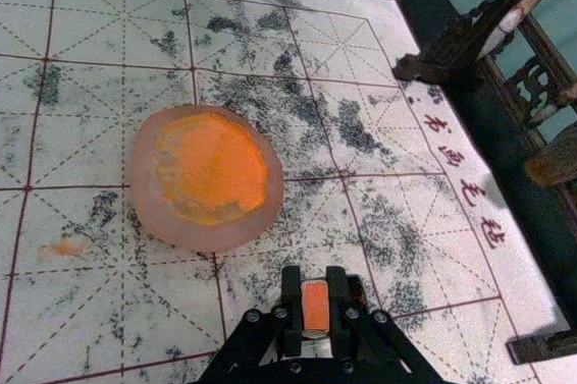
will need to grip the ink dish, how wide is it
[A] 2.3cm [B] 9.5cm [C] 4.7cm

[B]

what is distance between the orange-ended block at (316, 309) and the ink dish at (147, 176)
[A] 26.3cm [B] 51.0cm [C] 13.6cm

[C]

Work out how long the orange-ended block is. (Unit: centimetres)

1.8cm

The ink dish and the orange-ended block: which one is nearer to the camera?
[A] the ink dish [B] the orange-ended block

[B]

